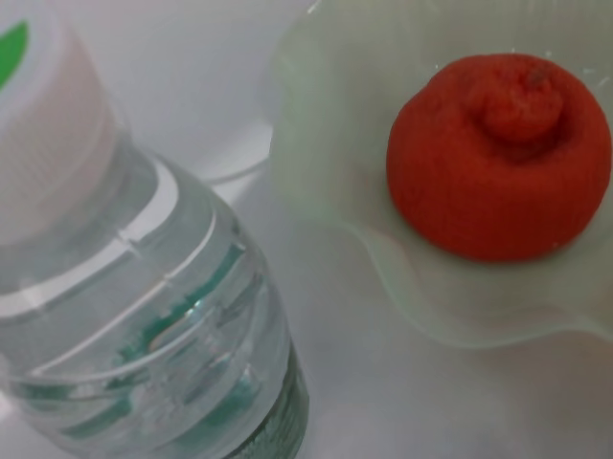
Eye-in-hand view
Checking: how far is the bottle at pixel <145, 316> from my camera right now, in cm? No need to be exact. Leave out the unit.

10

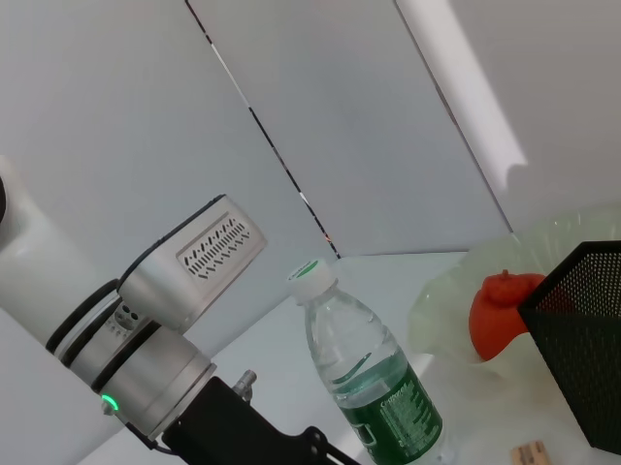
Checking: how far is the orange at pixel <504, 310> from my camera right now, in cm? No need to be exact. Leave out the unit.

47

